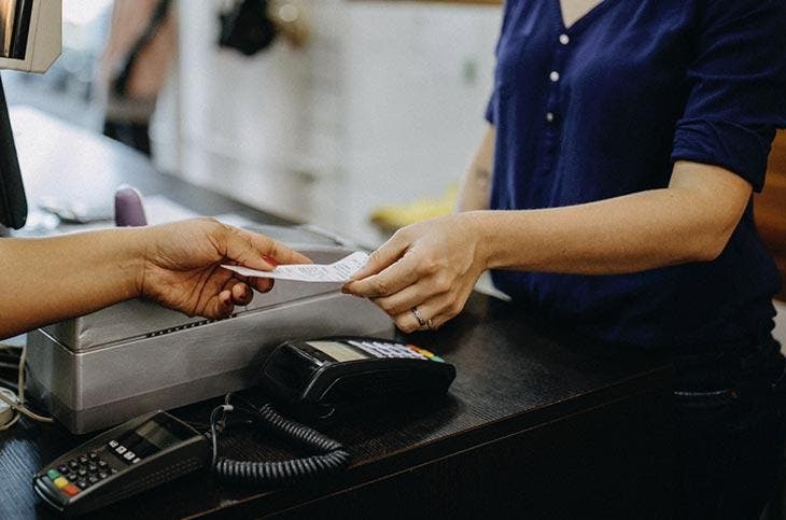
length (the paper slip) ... 0.13 meters
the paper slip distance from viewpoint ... 1.29 meters
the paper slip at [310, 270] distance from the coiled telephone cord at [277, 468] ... 0.19 meters
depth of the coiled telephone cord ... 1.20 meters
